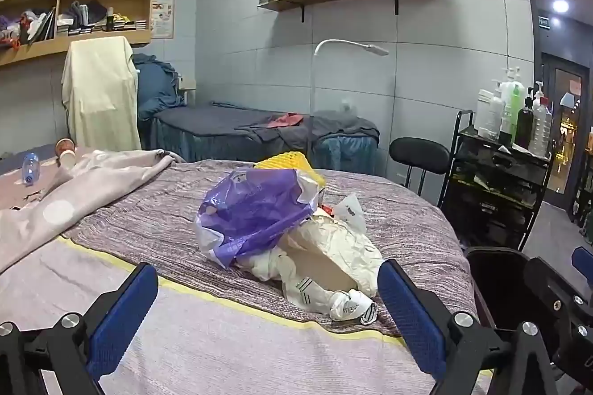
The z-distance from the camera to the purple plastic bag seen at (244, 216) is 34 cm.
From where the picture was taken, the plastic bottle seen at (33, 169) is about 64 cm away.
